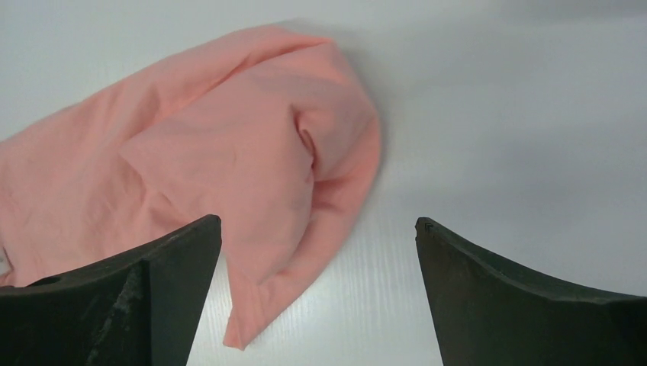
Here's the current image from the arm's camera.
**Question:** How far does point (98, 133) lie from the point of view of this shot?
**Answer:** 29.8 centimeters

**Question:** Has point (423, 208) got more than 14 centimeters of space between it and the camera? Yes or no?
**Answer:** yes

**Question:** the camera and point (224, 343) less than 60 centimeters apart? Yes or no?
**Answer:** yes

